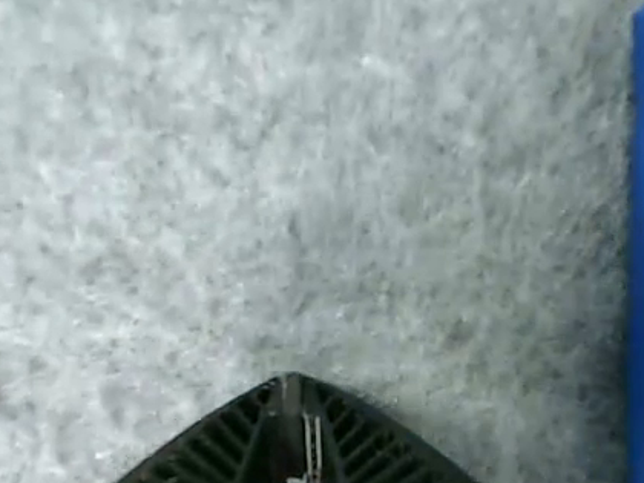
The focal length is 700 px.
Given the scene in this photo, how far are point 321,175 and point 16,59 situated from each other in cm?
4.5

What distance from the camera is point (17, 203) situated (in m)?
0.104

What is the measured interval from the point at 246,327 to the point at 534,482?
0.058 metres

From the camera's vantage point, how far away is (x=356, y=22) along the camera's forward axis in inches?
3.91

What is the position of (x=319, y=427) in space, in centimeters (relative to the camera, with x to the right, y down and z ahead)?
(0.0, 2.8, 10.5)

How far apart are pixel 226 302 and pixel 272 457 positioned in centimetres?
2.5

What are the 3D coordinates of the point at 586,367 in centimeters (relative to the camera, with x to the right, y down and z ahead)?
(4.4, 2.1, 11.5)

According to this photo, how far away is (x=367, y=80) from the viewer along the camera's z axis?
0.332 feet

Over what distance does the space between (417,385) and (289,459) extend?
0.080 ft

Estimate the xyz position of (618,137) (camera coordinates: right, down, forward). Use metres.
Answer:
(0.044, -0.016, 0.105)

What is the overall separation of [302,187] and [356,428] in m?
0.037

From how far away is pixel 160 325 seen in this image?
110 millimetres

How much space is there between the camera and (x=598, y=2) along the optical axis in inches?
3.93

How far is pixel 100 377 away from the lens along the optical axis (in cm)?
11.2

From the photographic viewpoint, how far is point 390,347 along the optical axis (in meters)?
0.112

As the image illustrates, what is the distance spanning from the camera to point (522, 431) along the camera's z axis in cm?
11.7

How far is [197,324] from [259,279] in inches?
0.49

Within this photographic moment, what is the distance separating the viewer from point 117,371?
11.1 cm
